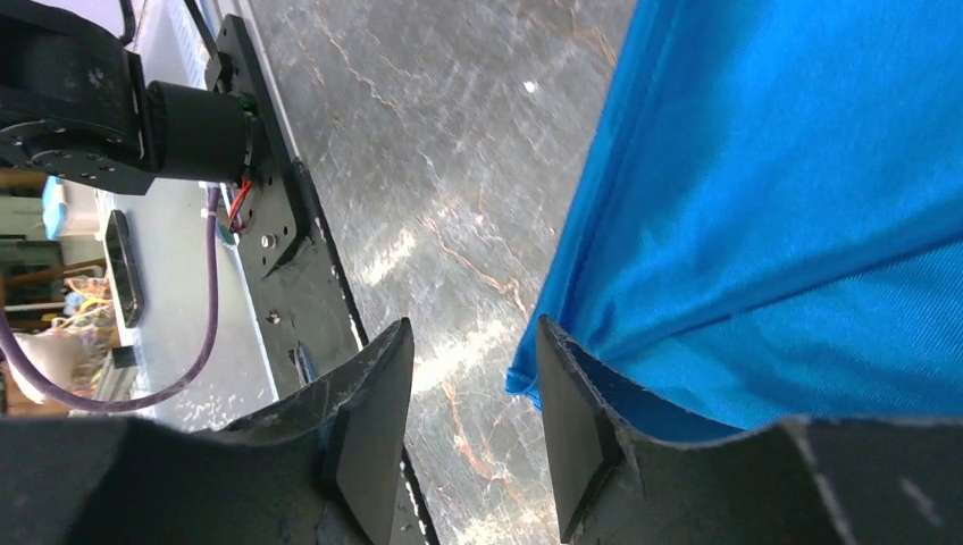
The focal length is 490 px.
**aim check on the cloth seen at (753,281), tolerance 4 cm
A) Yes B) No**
B

